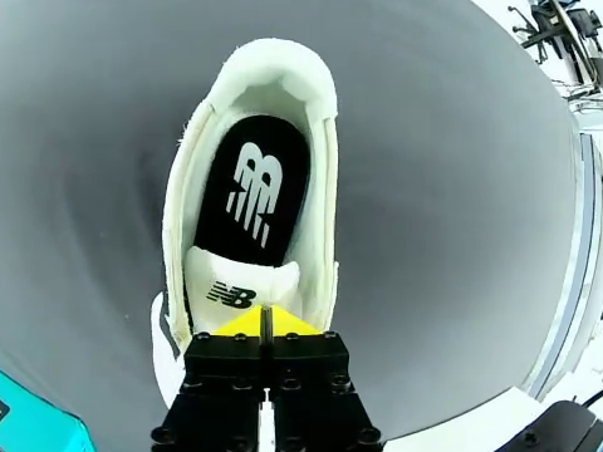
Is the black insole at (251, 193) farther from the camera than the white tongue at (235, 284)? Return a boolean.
True
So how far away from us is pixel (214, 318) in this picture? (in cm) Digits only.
11.6
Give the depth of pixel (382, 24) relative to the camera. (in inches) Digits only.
8.2
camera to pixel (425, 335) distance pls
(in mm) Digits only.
254
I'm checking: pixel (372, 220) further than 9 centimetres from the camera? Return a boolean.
True
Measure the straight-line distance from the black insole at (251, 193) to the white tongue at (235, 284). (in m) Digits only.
0.062
